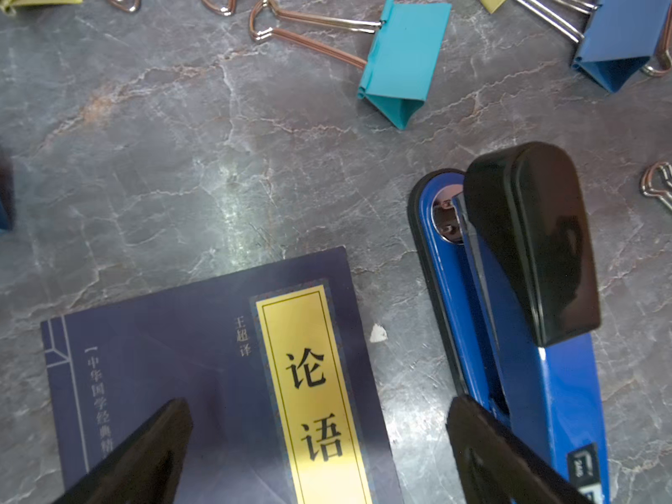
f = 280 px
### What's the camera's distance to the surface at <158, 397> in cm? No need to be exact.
around 12 cm

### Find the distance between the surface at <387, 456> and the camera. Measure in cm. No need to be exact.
around 13 cm

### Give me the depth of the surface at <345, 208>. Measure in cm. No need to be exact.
around 14 cm

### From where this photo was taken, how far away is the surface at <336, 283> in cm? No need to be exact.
around 14 cm

